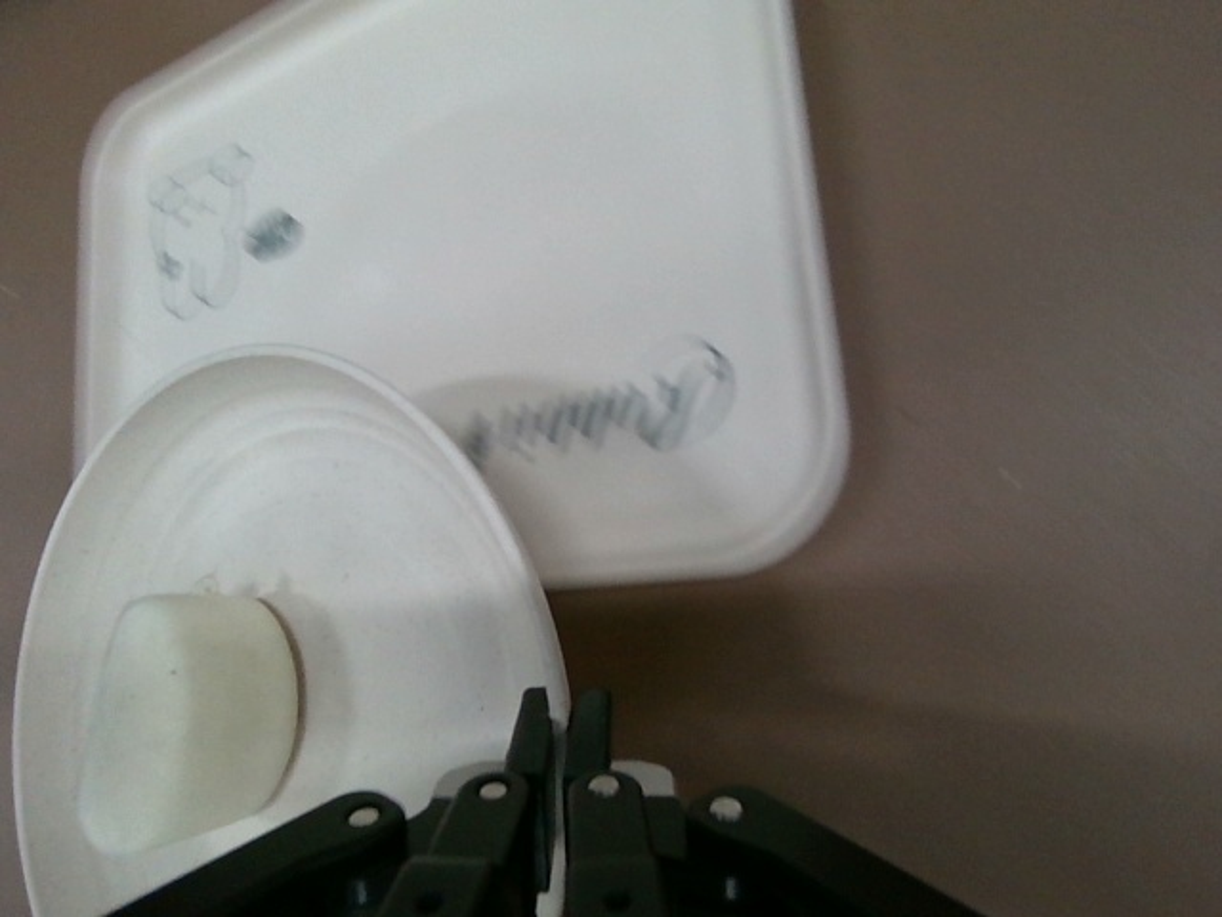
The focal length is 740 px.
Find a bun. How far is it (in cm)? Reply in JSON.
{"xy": [191, 719], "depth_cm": 18.0}
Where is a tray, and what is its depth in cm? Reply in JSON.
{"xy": [573, 230], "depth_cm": 22.1}
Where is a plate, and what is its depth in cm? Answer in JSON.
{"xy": [382, 518], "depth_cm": 19.3}
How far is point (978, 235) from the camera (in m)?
0.175
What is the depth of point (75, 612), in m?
0.233
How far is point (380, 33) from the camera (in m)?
0.265
